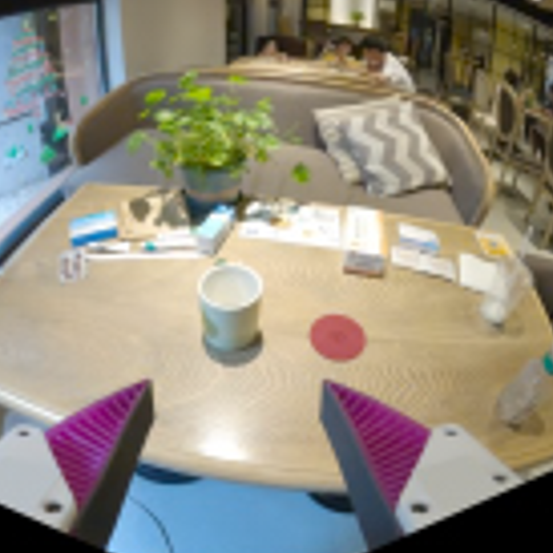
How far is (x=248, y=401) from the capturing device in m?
0.446

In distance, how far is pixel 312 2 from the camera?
4.842 meters

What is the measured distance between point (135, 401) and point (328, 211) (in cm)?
73.0

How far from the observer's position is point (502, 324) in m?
0.576

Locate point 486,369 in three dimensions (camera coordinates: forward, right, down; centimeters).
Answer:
(50.1, 35.7, 16.0)

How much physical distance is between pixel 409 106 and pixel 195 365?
1.428 m

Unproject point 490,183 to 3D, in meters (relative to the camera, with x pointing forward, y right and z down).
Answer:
(1.140, 0.836, -0.336)

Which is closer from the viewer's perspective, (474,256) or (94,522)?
(94,522)

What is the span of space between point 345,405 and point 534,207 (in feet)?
10.445

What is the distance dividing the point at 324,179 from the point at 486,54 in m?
5.808

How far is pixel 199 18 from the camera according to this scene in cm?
227.5

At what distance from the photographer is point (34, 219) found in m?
1.317

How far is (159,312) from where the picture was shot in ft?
1.786

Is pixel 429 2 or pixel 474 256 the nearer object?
pixel 474 256

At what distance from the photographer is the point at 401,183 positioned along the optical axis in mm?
1327

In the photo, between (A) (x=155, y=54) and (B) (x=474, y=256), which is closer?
(B) (x=474, y=256)

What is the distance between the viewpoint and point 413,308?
0.596 meters

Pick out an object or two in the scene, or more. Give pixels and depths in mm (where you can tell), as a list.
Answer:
- potted plant (207, 135): 637 mm
- cup (232, 304)
- wooden counter (90, 328): 502 mm
